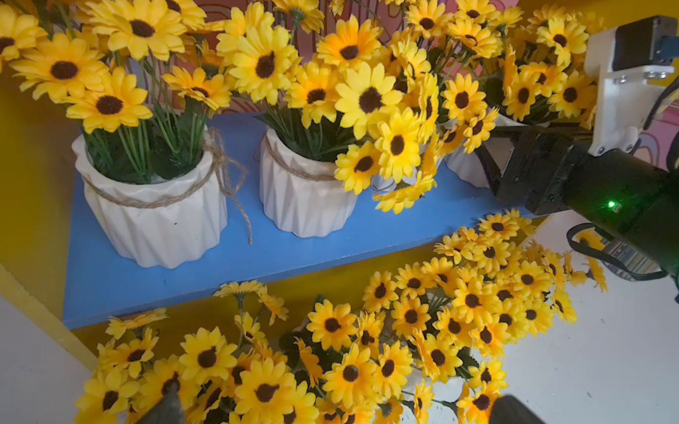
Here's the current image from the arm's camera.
Input: Find the distance between the surface at 630,90 and the surface at 507,134. (Unit: centimeters)
Output: 8.7cm
Input: Find the distance between the surface at 378,54 and the surface at 58,398. (Unit: centimeters)
Output: 39.9cm
Input: Find the distance between the surface at 79,259 and the surface at 537,357. (Unit: centimeters)
Output: 51.3cm
Input: Could you check which is nearer to the camera, the surface at 630,90 or the surface at 58,398?
Output: the surface at 630,90
